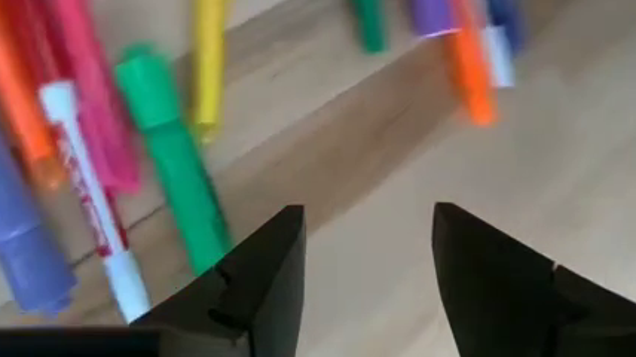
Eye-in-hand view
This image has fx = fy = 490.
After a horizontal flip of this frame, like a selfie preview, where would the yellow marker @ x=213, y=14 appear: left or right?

Right

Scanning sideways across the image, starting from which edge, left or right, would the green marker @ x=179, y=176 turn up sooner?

Left

